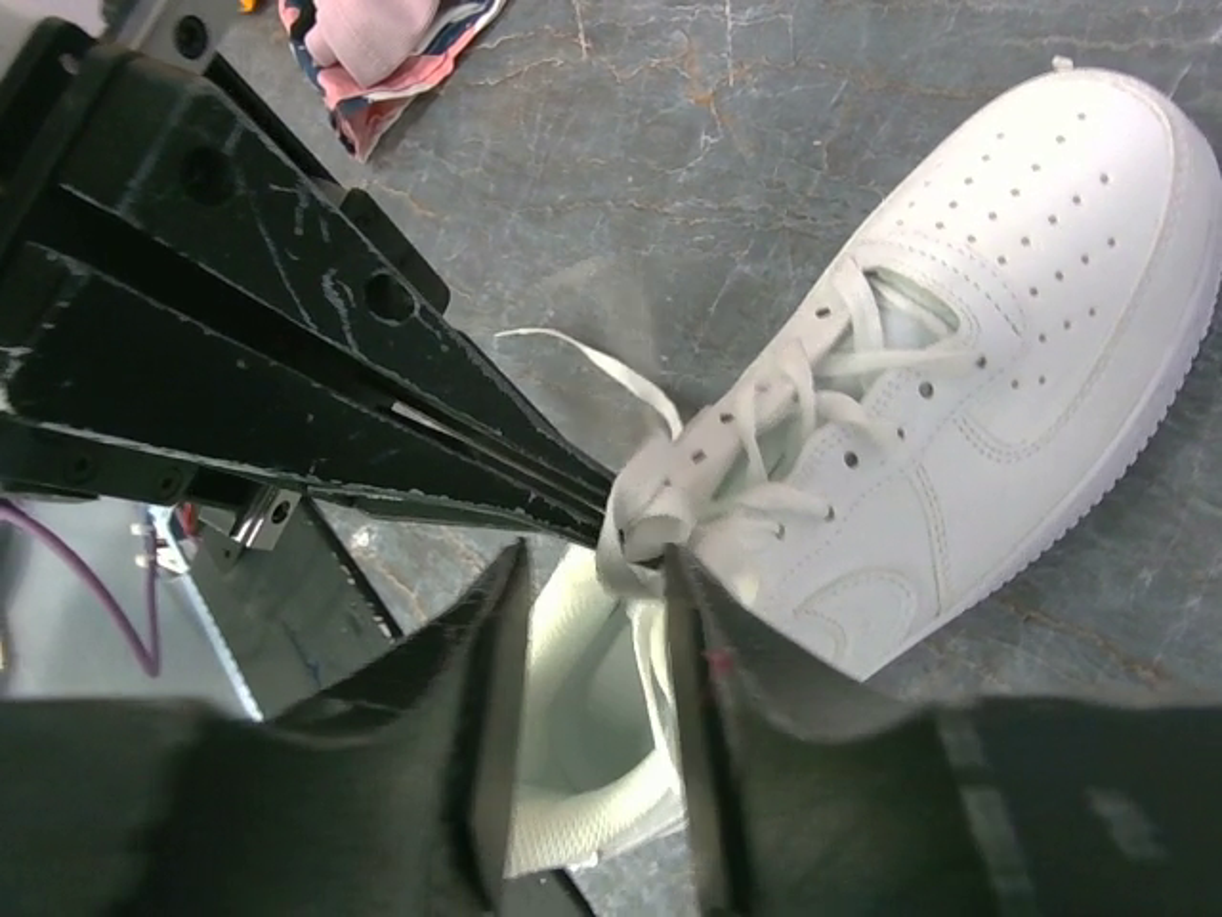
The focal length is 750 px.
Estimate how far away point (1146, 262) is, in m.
0.18
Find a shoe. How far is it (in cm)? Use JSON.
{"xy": [986, 358], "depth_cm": 18.1}
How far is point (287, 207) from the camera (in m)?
0.11
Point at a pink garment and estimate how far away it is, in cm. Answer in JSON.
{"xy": [367, 37], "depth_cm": 40.5}
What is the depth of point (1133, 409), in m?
0.19
